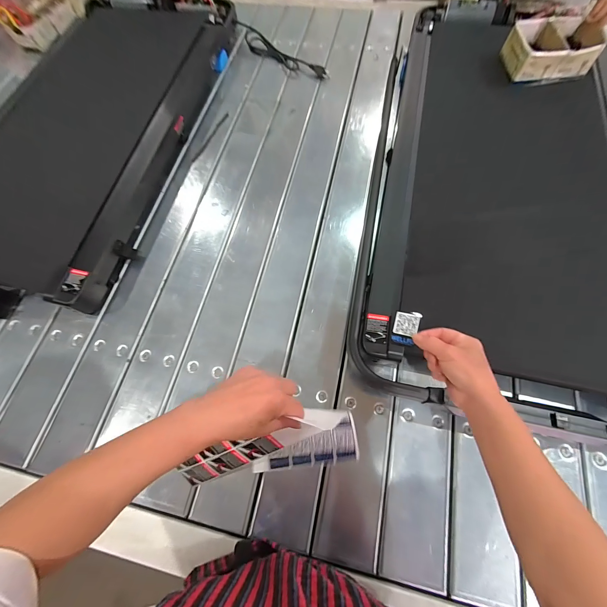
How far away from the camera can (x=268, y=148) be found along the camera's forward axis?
79.1 centimetres

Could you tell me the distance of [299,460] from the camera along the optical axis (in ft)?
1.599

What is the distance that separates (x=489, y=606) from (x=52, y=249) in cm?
129.5

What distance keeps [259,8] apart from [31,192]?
40.02 inches

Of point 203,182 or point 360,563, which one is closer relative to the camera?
point 360,563

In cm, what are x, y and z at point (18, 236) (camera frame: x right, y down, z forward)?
(-81.1, -19.1, 83.0)

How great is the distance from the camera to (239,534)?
0.455 meters

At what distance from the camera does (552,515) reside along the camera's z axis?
0.848 ft

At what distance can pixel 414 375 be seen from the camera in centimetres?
52.9

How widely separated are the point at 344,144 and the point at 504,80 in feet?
1.373

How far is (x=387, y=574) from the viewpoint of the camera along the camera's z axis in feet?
1.406

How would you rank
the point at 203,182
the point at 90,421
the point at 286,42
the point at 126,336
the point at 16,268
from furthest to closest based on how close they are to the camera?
1. the point at 286,42
2. the point at 16,268
3. the point at 203,182
4. the point at 126,336
5. the point at 90,421

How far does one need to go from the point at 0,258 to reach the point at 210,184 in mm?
640

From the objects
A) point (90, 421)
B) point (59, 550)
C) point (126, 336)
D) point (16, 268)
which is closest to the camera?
point (59, 550)

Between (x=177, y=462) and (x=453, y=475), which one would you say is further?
(x=453, y=475)

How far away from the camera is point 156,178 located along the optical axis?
0.717 metres

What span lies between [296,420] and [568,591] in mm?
265

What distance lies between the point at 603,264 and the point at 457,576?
0.560 meters

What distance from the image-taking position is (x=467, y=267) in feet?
2.103

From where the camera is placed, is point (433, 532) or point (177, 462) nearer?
point (177, 462)

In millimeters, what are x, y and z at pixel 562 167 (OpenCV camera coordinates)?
(572, -301, 644)

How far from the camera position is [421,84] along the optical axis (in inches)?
28.69

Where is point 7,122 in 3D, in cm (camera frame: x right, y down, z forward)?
(-79.1, -48.2, 77.7)
